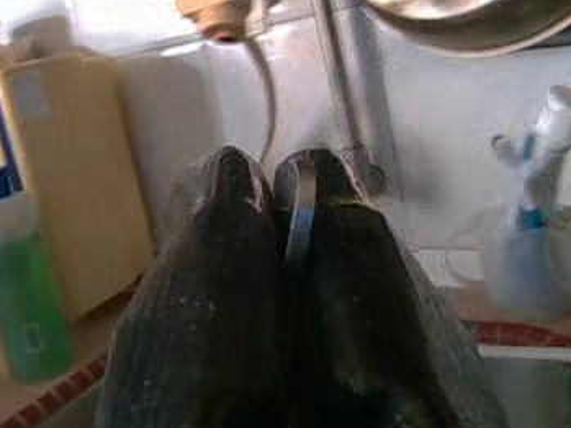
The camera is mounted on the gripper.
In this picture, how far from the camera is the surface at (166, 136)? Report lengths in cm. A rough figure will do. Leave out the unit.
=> 75
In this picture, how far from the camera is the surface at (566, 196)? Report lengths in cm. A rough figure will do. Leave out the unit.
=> 56
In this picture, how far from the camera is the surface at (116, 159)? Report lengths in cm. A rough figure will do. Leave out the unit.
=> 72
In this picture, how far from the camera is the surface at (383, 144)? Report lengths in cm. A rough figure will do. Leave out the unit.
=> 62
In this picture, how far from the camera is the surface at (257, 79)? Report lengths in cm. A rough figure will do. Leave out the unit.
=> 66
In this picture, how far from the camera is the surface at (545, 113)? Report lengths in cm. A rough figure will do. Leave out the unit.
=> 47
